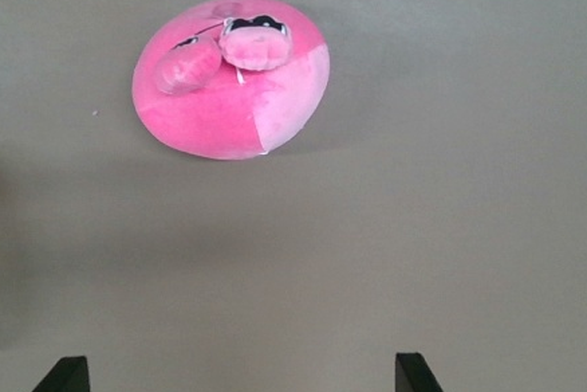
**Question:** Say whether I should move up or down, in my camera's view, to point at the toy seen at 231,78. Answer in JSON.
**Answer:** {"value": "up"}

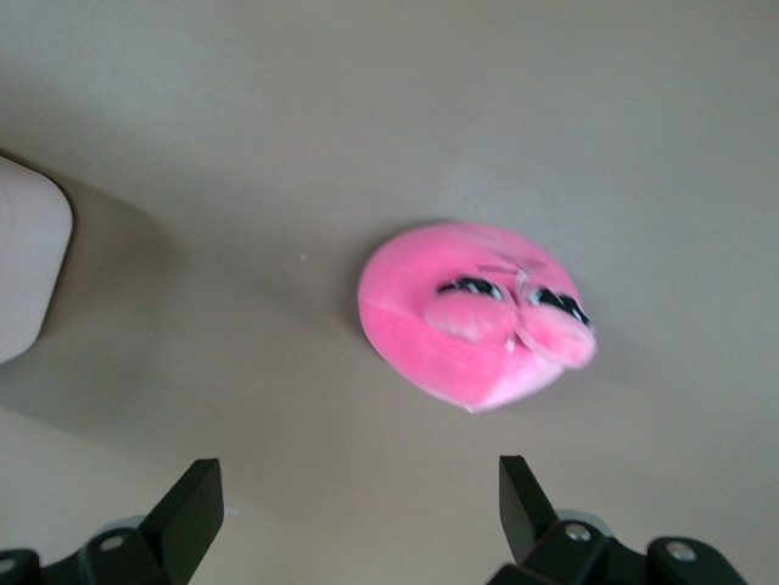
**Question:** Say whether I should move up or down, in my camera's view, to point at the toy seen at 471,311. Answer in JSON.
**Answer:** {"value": "up"}

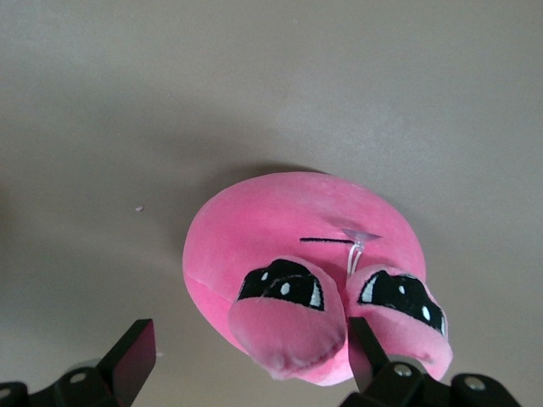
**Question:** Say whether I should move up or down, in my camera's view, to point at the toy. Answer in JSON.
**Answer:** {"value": "up"}

